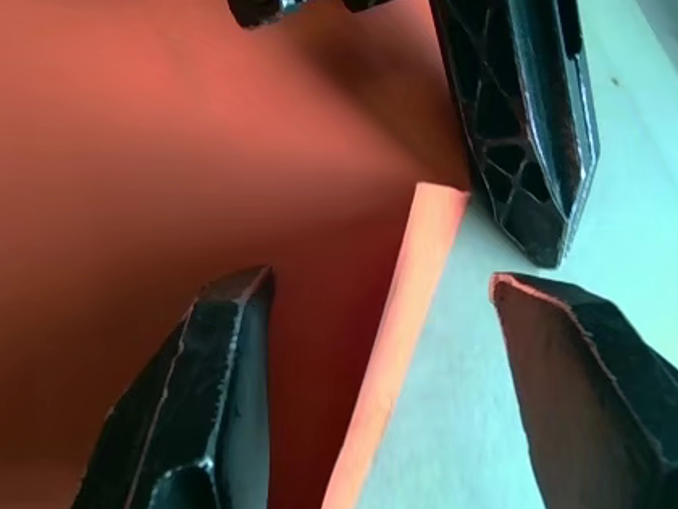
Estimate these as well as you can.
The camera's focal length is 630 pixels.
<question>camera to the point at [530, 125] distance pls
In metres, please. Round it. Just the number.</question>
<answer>0.13</answer>
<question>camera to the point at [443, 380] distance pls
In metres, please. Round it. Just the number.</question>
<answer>0.13</answer>
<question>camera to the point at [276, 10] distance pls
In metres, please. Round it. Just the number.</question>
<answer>0.10</answer>
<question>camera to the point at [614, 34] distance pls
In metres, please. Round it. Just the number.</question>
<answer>0.24</answer>
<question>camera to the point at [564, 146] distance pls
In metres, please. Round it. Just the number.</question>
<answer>0.14</answer>
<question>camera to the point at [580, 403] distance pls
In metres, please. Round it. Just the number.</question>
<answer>0.07</answer>
